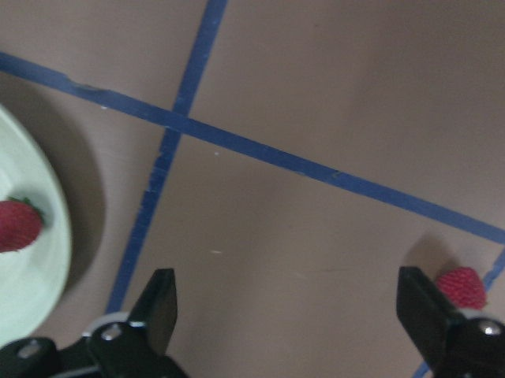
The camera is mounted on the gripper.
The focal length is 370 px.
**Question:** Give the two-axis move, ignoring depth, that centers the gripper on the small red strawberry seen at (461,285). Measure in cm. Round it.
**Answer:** right 12 / down 4

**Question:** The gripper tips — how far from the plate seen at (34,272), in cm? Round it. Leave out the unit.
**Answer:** 16

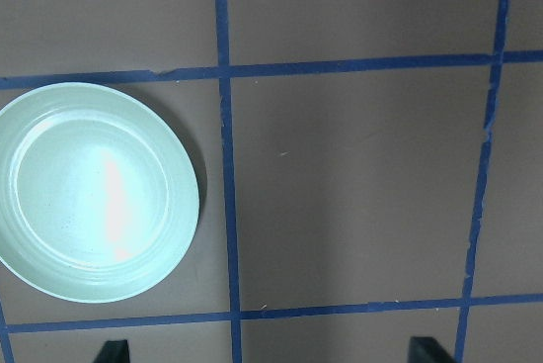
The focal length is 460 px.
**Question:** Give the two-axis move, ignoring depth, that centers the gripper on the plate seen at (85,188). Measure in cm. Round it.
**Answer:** left 16 / up 3

